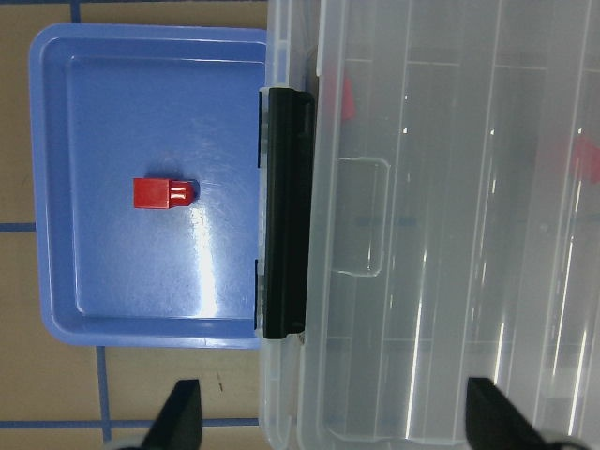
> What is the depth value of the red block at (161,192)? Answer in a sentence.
Looking through the camera, the red block at (161,192) is about 43.9 centimeters away.
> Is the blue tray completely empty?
No, there is a small red object in it.
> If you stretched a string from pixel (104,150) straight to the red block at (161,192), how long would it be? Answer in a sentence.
The Euclidean distance from pixel (104,150) to the red block at (161,192) measures 8.6 centimeters.
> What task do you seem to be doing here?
Sorting small red objects between containers
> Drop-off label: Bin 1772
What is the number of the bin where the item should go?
Bin 1772
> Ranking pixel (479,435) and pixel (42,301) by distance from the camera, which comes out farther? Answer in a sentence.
Comparing pixel (479,435) with pixel (42,301), the object at greater depth is pixel (42,301).
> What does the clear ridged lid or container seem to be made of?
It seems to be made of transparent plastic.
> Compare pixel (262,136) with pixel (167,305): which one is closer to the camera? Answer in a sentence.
Of the two, pixel (262,136) and pixel (167,305), the one nearest the camera is pixel (262,136).
